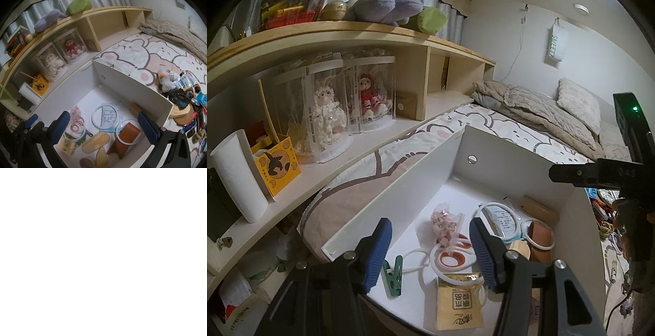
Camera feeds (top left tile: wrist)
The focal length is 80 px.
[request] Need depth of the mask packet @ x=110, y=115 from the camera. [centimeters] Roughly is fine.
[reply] Approximately 23 centimetres.
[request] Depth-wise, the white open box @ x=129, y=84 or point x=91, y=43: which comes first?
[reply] The white open box @ x=129, y=84 is closer.
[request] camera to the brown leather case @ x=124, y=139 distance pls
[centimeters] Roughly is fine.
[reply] That's 18 centimetres.
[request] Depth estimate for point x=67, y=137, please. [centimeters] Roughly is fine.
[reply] I'd estimate 20 centimetres.
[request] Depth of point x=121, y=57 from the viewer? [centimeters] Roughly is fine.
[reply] Point x=121, y=57 sits about 42 centimetres away.
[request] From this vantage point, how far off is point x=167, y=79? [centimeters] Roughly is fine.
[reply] Estimated at 22 centimetres.
